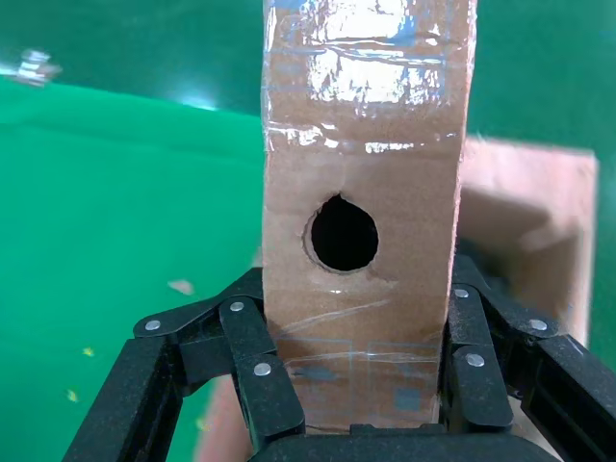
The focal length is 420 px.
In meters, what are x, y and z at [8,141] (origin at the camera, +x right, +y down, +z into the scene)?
(-0.423, -0.126, 0.636)

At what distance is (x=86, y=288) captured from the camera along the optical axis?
600mm

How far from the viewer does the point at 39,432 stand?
59.6 centimetres

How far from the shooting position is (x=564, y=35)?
51.6cm

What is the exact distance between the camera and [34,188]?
62.4cm

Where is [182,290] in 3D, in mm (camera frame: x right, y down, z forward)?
(-165, 79, 576)

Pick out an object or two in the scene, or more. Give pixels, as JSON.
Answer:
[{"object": "taped box", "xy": [365, 124]}]

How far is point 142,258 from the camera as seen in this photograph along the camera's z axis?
591 millimetres

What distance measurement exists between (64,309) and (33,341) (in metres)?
0.062

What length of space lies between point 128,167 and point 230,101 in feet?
0.559

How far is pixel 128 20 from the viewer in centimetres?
63.0

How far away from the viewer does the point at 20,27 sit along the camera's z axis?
0.656m

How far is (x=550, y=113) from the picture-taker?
20.07 inches

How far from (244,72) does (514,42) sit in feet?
1.189

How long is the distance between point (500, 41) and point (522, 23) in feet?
0.125
